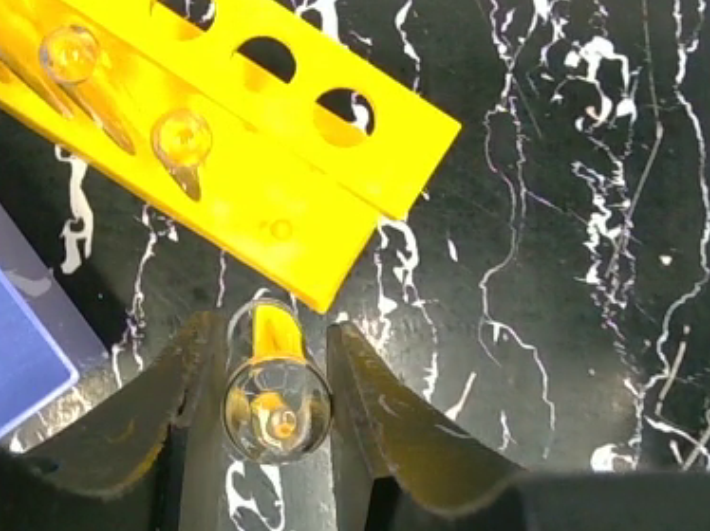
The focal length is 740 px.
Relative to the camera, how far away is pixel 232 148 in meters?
0.310

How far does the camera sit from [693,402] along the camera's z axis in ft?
1.175

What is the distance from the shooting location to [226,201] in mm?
311

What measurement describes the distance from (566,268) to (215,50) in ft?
0.641

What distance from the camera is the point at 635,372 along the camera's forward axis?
35.4 centimetres

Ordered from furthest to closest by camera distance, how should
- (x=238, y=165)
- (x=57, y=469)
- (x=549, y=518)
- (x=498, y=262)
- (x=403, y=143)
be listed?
(x=498, y=262)
(x=238, y=165)
(x=403, y=143)
(x=57, y=469)
(x=549, y=518)

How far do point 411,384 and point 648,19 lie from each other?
20.7 cm

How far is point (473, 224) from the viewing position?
344 millimetres

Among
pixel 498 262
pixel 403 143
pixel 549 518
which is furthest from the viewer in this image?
pixel 498 262

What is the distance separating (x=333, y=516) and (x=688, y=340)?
0.602 feet

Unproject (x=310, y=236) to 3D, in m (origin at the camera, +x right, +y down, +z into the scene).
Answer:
(-0.020, -0.013, 0.317)

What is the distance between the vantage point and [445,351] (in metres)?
0.340

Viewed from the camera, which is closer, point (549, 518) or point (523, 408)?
point (549, 518)

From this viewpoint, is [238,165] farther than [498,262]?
No

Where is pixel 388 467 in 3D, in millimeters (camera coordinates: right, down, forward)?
(3, 21, 77)

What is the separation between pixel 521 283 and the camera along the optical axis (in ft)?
1.137

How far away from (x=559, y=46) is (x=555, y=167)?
0.189 ft

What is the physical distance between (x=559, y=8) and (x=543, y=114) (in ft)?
0.170

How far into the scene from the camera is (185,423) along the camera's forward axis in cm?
8.9

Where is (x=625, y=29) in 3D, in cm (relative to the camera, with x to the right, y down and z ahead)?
(12.8, -11.2, 35.8)

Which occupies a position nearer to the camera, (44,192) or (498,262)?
(44,192)

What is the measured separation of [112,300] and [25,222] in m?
0.051

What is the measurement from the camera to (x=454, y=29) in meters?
0.345
